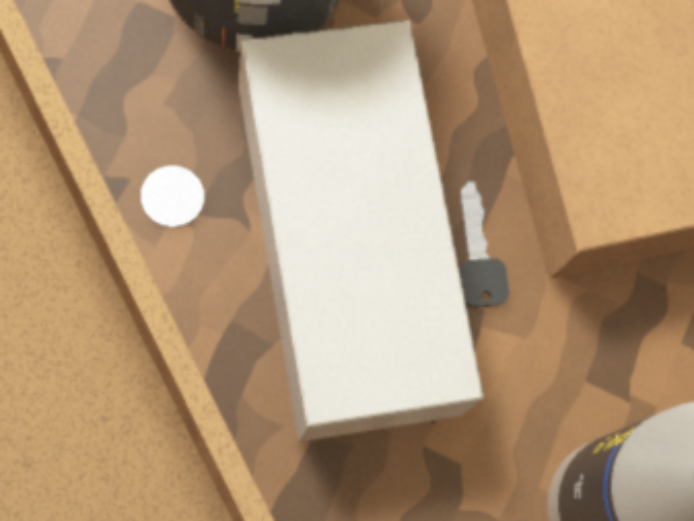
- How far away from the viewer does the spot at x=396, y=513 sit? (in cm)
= 48.1
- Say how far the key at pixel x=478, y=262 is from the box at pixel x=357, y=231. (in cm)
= 6.7
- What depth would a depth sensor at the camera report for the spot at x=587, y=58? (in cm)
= 49.1
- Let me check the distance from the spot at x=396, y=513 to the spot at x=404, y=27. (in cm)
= 18.1
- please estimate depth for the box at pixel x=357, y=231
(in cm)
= 46.2
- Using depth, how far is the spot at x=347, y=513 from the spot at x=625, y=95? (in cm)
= 18.7
